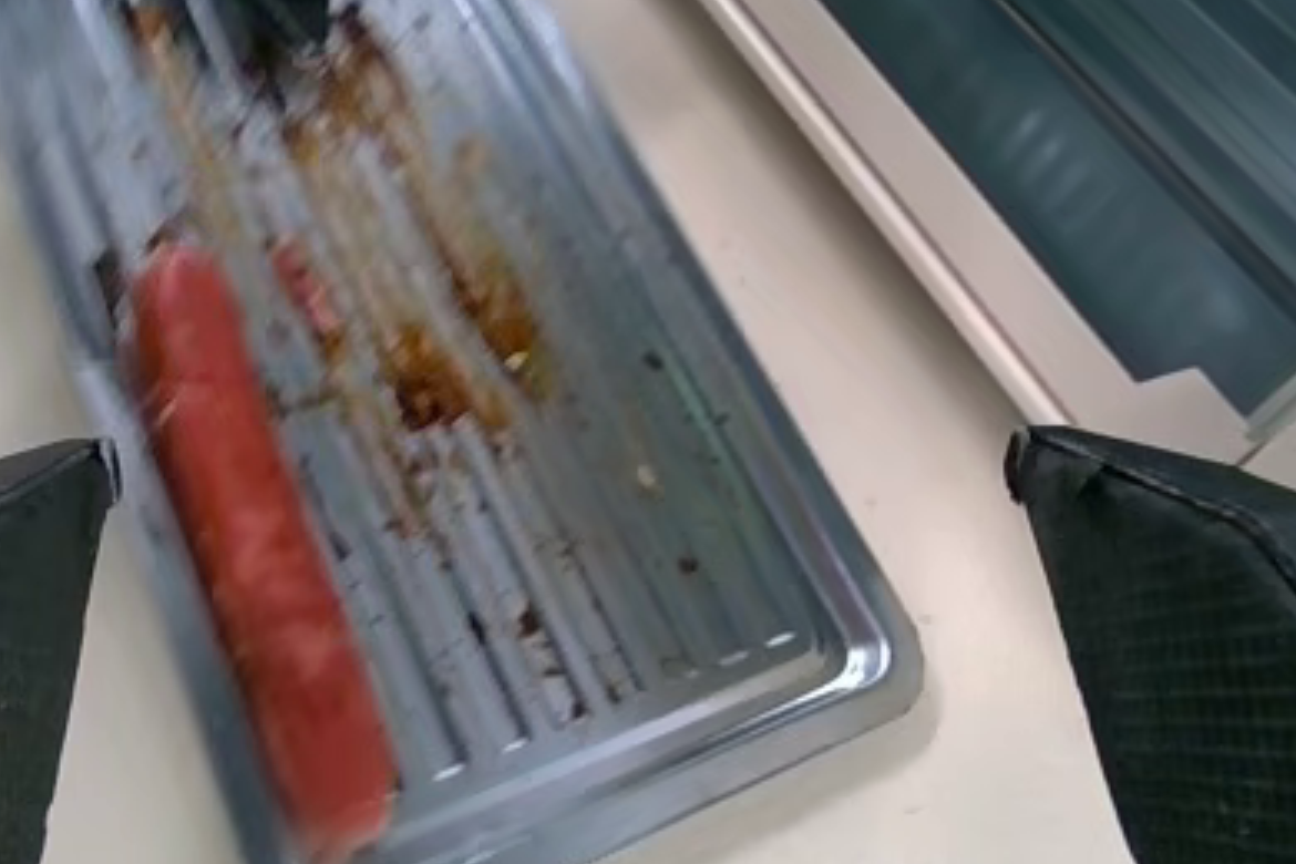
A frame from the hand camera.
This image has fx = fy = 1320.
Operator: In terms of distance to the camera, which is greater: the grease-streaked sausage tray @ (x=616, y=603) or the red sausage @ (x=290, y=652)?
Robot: The grease-streaked sausage tray.
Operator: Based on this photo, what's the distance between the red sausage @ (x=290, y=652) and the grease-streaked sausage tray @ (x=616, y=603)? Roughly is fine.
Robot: Approximately 0.08 m.
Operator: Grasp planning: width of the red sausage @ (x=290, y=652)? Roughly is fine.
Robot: Approximately 0.02 m.
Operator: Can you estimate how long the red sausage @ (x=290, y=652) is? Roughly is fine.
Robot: Approximately 0.11 m.
